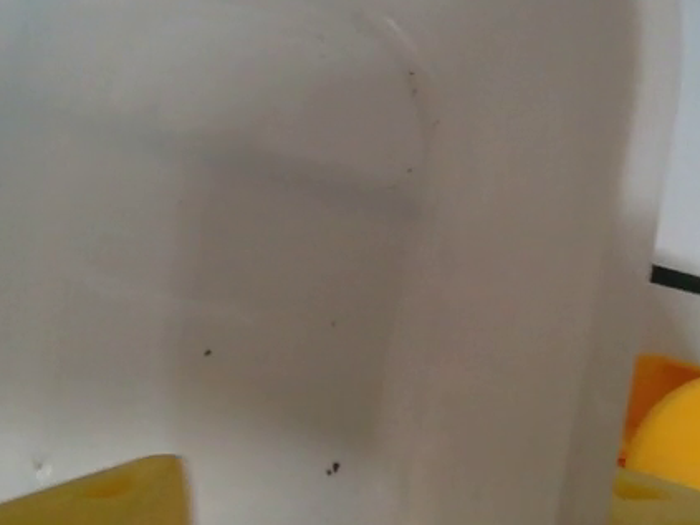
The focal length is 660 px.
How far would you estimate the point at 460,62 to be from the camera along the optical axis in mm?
137

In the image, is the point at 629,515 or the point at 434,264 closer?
the point at 629,515

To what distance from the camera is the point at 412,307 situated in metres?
0.14

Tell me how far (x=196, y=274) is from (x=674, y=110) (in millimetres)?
107

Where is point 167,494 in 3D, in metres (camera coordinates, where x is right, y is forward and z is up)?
(-0.024, 0.086, -0.030)

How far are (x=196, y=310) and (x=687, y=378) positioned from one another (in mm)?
93

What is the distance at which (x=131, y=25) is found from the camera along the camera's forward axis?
0.14 meters

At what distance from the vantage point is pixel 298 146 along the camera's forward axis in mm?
136

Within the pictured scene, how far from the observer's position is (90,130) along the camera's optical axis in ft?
0.44

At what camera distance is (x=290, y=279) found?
13.6 cm

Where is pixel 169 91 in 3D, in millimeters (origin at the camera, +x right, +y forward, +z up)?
(-37, 135, 35)

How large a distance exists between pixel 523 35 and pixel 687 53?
0.04 meters

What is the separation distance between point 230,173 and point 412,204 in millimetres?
38

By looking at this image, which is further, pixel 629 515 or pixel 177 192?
pixel 177 192

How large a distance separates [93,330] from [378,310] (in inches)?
2.29

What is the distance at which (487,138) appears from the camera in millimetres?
135

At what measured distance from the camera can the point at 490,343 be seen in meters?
0.13

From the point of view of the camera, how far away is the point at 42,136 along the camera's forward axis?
13.4cm

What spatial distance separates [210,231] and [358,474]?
5.9 centimetres

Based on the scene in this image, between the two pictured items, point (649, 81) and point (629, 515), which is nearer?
point (629, 515)

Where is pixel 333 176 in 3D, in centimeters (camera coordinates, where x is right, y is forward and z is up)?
(-0.3, 13.7, 1.8)
